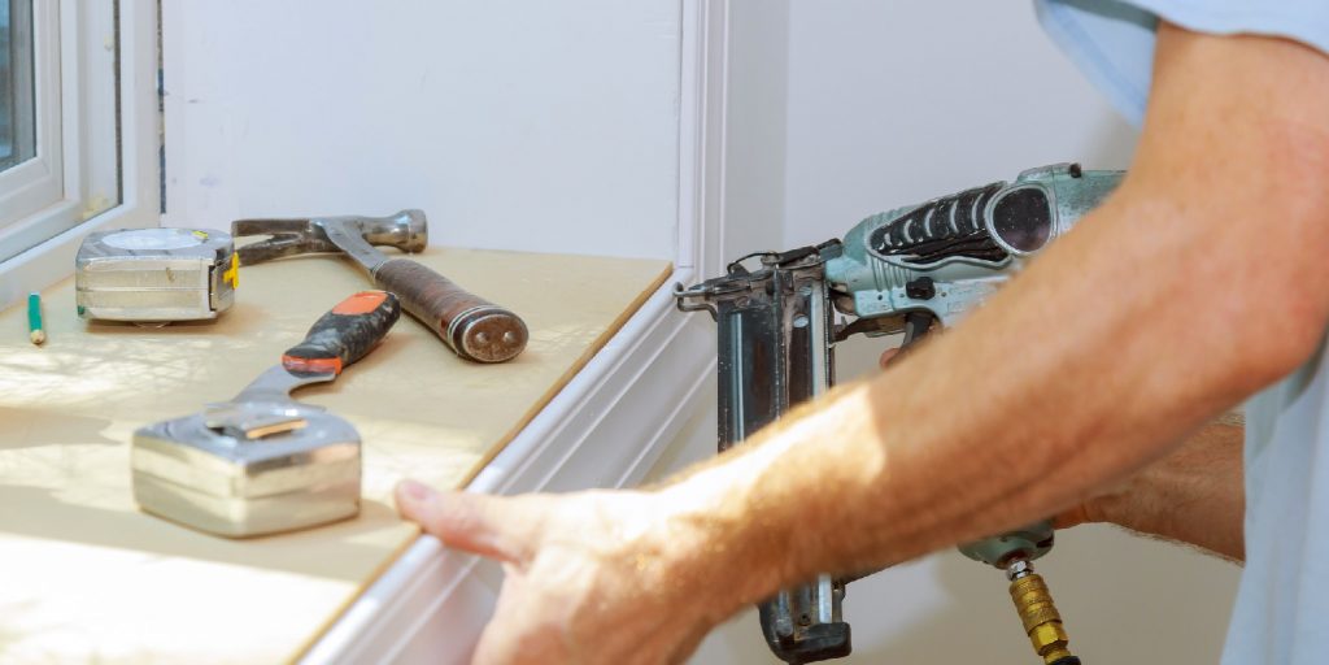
What's the depth of the metal tape measure case located at (156, 274) in this frame in millimeters?
1112 mm

Tell me how far into the scene the black rubber grip located at (344, 333) sits, measured from the camera. (Unit: millimeters)
1058 mm

Tell me if the hammer located at (396, 277) is beyond 2000 mm from the camera.
no

camera distance: the spot at pixel (1242, 13) less than the spot at pixel (291, 142)?
yes

I want to know how far the spot at pixel (879, 459) is from the camera. (Unit: millimeters)
831 mm

i need the depth for the spot at pixel (884, 527)
(Unit: millimeters)
841 mm

